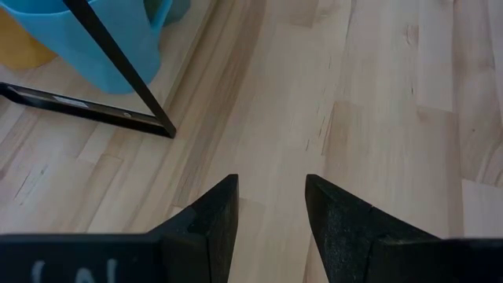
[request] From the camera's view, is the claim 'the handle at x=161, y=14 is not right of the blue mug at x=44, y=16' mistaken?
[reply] yes
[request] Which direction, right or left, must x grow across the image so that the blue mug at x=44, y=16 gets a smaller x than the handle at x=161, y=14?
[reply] right
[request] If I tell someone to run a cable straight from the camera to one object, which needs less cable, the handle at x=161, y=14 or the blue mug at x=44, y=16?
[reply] the blue mug
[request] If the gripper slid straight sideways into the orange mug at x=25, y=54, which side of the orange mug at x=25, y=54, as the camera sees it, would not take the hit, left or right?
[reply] left
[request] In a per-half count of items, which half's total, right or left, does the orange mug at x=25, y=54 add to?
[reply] left
